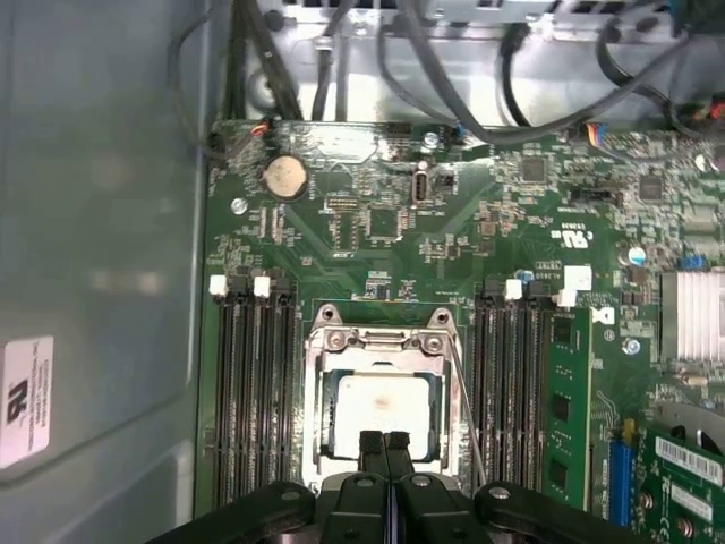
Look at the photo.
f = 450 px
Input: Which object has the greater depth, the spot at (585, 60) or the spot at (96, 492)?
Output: The spot at (585, 60), I'd say.
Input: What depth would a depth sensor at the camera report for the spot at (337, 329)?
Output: The camera is 21.6cm from the spot at (337, 329).
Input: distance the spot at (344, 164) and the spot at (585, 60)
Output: roughly 14.2cm
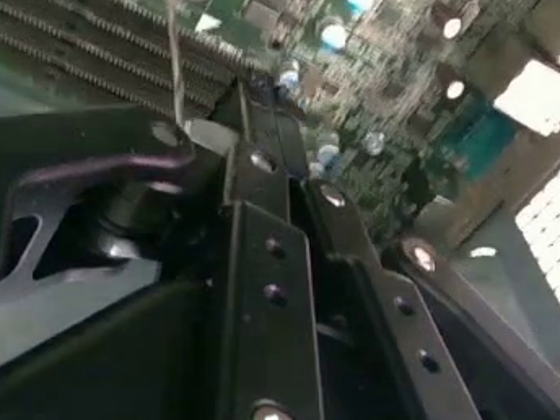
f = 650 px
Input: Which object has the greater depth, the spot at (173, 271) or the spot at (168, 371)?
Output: The spot at (173, 271), I'd say.
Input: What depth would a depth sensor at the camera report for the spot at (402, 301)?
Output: The camera is 9.8cm from the spot at (402, 301).
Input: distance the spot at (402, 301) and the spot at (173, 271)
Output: roughly 3.8cm
